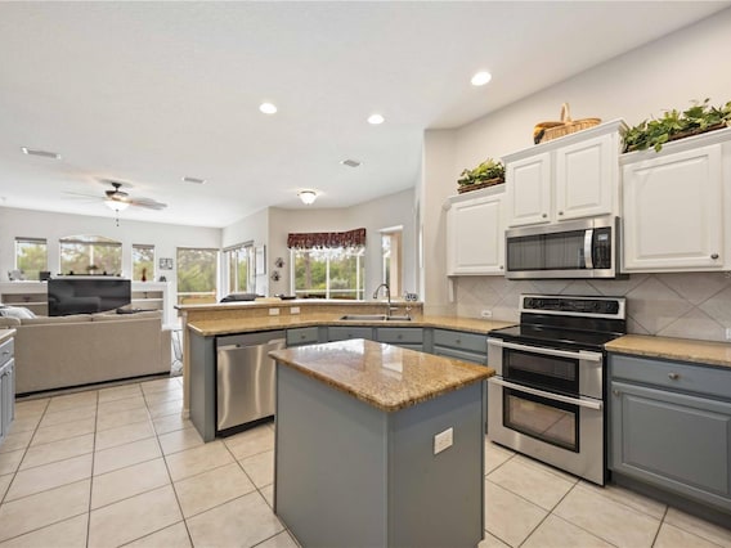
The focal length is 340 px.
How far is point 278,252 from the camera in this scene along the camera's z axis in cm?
760

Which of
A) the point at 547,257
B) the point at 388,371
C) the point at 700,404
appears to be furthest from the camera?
the point at 547,257

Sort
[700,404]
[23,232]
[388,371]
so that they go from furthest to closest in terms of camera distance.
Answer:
[23,232]
[700,404]
[388,371]

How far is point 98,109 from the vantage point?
3.25 m

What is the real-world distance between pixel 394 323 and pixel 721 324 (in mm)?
2255

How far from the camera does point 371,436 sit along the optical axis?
52.5 inches

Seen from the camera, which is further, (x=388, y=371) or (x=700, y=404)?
(x=700, y=404)

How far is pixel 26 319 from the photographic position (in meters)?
3.62

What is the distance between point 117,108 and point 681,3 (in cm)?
450

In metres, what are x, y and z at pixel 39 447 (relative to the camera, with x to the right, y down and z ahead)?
(-2.54, 1.35, 2.63)

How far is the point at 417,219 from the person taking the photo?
5.48 m

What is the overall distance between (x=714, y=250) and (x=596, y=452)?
1.42 m

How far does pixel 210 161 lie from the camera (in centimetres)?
469

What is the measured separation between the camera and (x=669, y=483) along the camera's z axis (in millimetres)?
1991

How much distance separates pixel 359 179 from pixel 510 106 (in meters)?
2.71

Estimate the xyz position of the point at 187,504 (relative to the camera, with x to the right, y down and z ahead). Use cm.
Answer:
(-107, 138, 203)

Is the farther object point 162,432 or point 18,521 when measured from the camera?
point 162,432

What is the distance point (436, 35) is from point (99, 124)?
3453mm

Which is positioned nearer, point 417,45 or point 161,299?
point 417,45

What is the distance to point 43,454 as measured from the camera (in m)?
2.53

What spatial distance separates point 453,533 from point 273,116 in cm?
362

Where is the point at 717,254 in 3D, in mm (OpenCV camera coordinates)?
(2085, -119, 2085)

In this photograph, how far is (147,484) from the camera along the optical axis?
2.21 m
